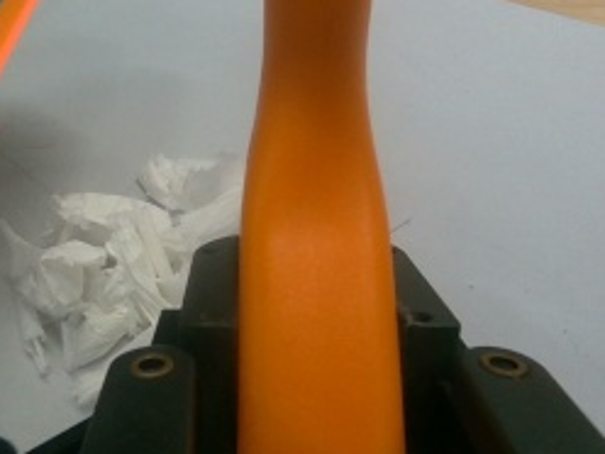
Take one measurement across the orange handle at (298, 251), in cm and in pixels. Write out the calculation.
Real span ≈ 2.3 cm
Endpoints: (242, 251), (389, 251)
Span in the image = 389 - 242 = 147 px
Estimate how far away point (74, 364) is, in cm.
22.3
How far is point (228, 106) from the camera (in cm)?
32.6
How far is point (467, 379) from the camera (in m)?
0.070
